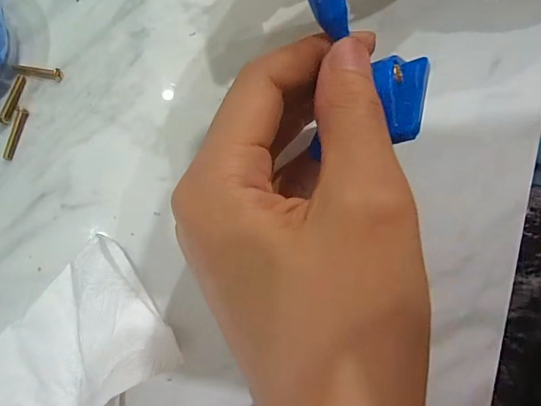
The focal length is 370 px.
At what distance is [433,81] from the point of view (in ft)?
0.61

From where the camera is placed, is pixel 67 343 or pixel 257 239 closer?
pixel 257 239

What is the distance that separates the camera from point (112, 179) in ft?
0.56

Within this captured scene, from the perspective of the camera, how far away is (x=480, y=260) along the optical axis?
16.7 cm

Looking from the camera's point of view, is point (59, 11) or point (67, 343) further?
point (59, 11)

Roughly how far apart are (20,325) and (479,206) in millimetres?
207

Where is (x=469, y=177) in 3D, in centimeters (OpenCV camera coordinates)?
(9.0, -1.2, 17.8)

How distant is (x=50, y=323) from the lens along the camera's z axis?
148mm

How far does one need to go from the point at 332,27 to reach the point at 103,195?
121mm

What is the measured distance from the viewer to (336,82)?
0.346 feet

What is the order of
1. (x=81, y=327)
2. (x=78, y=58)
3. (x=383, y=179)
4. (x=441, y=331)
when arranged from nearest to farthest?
(x=383, y=179), (x=81, y=327), (x=441, y=331), (x=78, y=58)

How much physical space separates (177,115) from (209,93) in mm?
20

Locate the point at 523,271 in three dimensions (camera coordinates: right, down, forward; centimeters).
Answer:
(21.7, 6.0, 34.3)

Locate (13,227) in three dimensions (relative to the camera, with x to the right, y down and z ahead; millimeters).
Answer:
(-119, 11, 161)

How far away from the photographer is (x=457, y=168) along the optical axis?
0.587 ft

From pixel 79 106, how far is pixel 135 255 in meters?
0.08

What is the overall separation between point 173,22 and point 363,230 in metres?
0.17

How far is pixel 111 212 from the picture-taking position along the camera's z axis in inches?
6.52

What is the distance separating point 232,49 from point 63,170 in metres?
0.10

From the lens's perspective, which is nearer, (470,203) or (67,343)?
(67,343)

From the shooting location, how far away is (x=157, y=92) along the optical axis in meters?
0.18

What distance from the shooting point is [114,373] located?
12.9 cm

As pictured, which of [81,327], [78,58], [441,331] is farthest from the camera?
[78,58]
